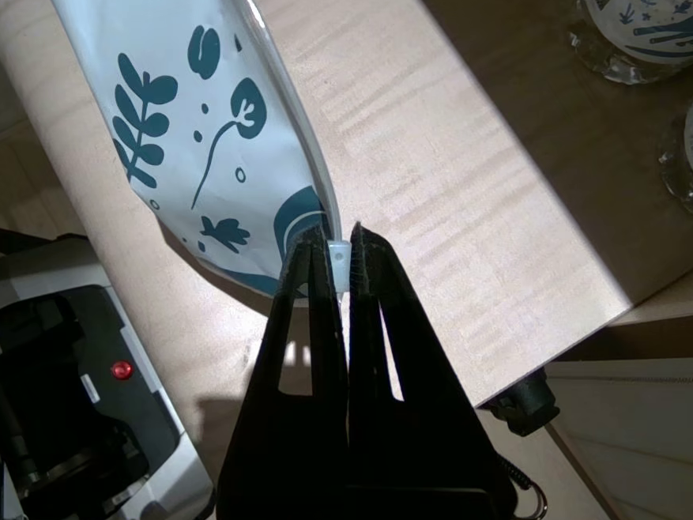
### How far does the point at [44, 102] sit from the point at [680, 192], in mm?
317 millimetres

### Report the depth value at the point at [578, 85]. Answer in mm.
275 millimetres

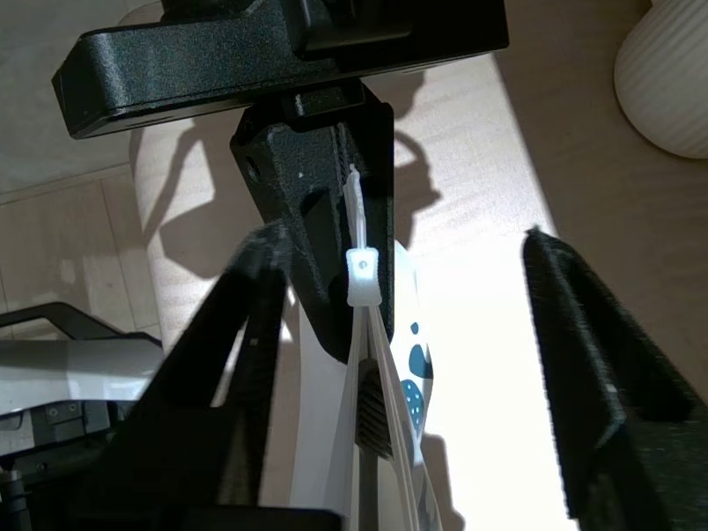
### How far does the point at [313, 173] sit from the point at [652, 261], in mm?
234 millimetres

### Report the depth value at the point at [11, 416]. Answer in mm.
767 millimetres

